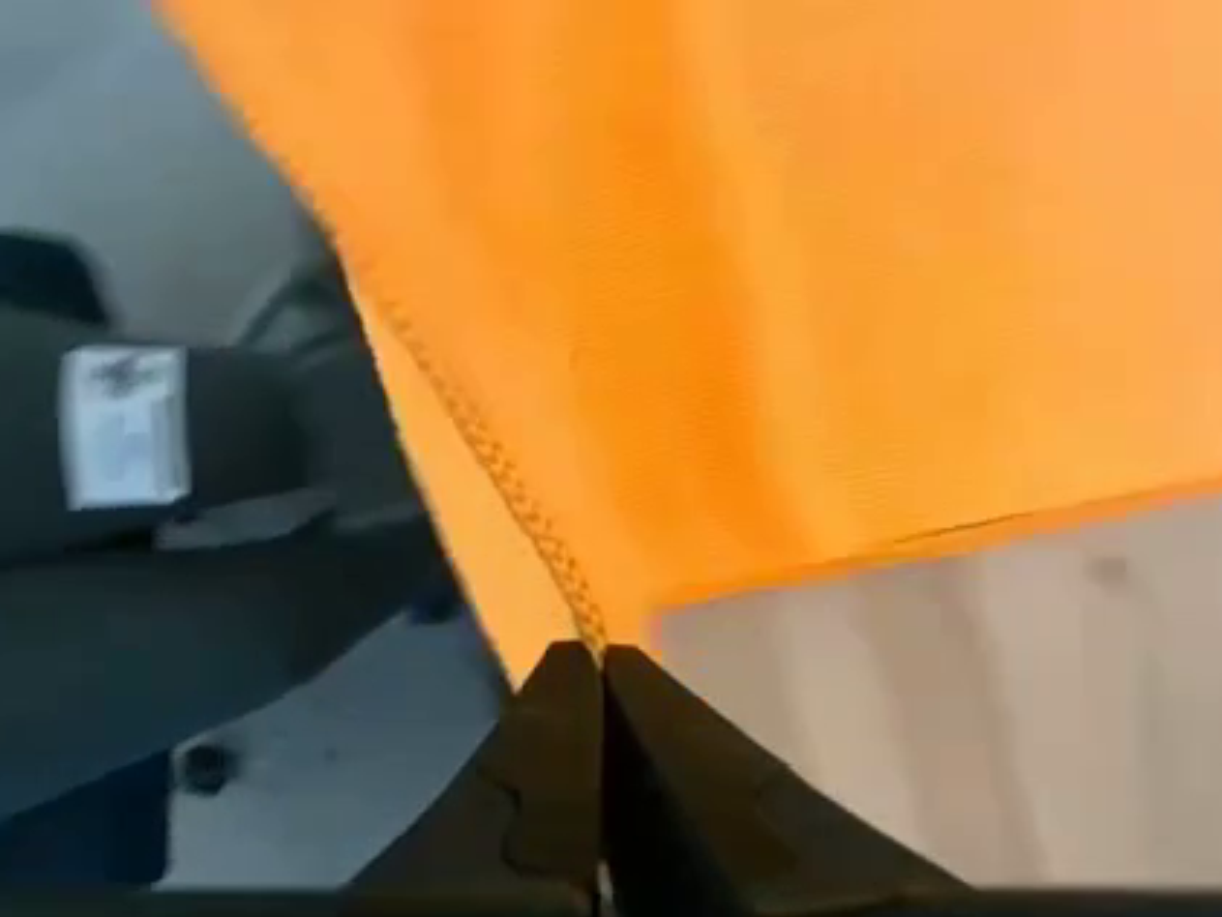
How wide does the small white tag measure? Give it in cm. Answer: 7.1
Next: the orange towel or the small white tag, which is closer to the camera? Answer: orange towel
Say how far the orange towel located at (854, 285) is from the small white tag located at (120, 378). Give it in cm. Answer: 47.9
